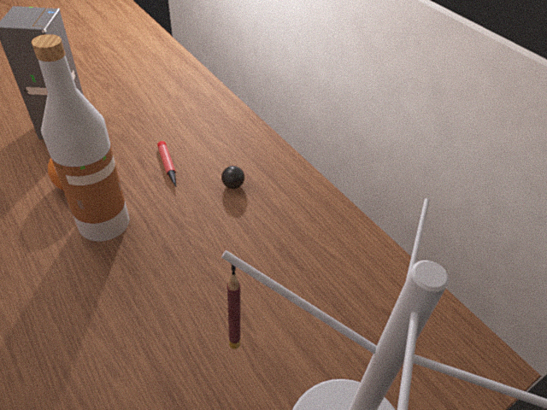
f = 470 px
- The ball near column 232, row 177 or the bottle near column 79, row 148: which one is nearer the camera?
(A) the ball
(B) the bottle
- B
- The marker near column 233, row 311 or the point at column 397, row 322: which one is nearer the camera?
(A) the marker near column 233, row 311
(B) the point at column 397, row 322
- B
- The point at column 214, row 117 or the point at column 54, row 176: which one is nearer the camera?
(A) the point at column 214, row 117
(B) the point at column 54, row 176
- B
